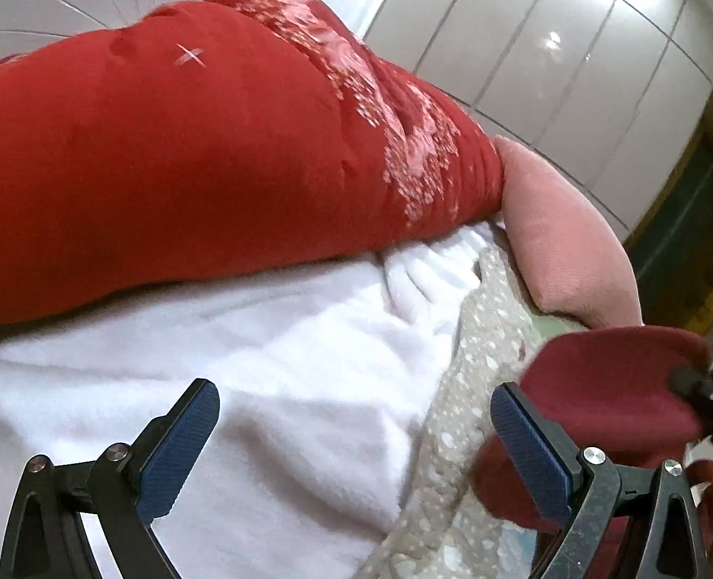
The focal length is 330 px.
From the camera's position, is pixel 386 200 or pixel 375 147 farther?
pixel 386 200

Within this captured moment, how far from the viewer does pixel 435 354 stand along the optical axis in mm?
259

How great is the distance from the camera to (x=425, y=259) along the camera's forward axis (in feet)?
1.265

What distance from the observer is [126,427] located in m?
0.119

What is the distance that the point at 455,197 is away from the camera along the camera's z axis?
0.392 metres

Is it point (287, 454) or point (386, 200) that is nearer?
point (287, 454)

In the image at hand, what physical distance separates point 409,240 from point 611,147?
1.926 meters

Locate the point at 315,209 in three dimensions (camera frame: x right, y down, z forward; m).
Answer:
(-0.025, -0.050, 0.201)

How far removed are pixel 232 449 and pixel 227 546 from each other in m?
0.052

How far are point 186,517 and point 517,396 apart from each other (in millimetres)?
144

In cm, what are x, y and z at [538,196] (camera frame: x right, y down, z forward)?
(31.0, -16.0, 48.8)

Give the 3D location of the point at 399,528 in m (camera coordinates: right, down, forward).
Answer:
(0.024, 0.128, 0.143)

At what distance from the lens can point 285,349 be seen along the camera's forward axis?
21.7cm

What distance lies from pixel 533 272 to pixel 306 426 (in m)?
0.388

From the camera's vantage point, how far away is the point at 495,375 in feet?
0.944

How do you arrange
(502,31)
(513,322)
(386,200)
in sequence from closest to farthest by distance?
1. (386,200)
2. (513,322)
3. (502,31)

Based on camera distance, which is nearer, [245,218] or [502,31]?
[245,218]

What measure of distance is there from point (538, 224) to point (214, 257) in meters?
0.468

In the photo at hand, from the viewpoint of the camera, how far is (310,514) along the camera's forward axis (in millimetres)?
139

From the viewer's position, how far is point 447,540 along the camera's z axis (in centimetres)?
14.8

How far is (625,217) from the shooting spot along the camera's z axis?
60.08 inches

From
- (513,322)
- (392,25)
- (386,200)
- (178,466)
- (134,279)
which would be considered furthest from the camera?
(392,25)

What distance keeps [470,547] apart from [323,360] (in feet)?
0.538
